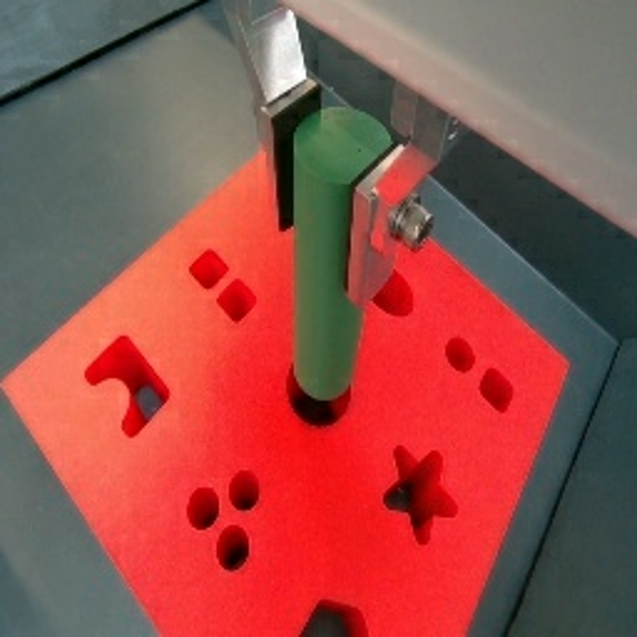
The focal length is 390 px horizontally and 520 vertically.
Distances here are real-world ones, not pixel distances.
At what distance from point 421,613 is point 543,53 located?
0.577 ft

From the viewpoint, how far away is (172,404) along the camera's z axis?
0.201 metres

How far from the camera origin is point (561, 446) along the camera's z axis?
268mm

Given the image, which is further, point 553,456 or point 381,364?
point 553,456

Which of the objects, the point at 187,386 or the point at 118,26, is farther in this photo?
the point at 118,26

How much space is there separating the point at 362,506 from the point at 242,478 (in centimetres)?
6.0

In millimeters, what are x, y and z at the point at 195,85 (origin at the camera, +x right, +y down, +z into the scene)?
(-115, -173, 383)

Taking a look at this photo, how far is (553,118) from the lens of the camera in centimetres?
6.1

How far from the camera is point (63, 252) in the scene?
29.0cm

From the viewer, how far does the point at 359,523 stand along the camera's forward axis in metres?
0.187

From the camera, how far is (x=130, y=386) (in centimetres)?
24.2

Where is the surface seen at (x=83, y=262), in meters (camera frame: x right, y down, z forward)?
(-0.171, -0.031, 0.289)

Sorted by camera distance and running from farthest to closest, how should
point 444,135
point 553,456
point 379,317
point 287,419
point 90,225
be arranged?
1. point 90,225
2. point 553,456
3. point 379,317
4. point 287,419
5. point 444,135

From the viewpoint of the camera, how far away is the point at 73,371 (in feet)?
0.665

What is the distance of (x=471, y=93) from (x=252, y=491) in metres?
0.175

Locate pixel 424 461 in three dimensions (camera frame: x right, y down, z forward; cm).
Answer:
(6.2, 5.9, 21.3)

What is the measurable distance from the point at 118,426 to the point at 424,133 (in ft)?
0.574

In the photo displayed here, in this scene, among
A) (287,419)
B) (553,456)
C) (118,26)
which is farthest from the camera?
(118,26)

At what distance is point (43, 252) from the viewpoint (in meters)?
0.288

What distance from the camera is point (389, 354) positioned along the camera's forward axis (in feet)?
0.743

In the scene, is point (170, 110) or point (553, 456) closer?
point (553, 456)

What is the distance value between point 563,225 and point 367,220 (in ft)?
0.879

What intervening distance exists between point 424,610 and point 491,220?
258 mm
